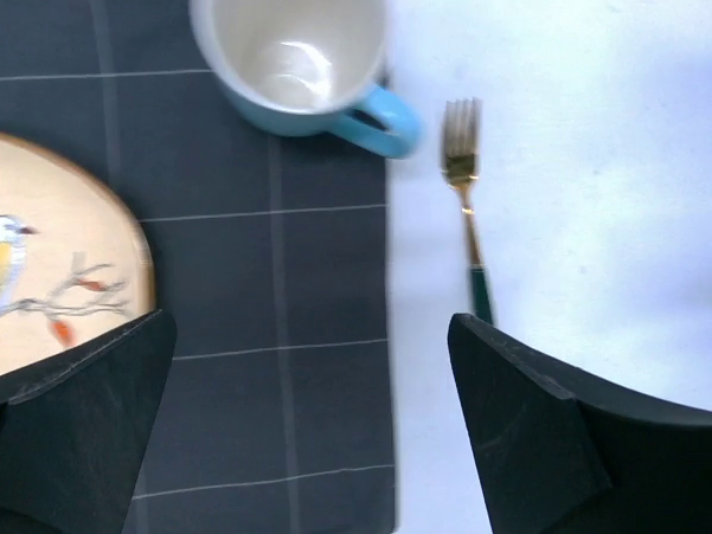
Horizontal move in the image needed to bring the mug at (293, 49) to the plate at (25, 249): left.
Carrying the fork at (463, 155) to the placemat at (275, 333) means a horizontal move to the left in the frame.
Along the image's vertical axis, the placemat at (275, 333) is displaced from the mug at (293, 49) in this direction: down.
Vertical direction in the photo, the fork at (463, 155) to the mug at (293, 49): up.
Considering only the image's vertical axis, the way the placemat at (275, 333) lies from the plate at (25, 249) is down.
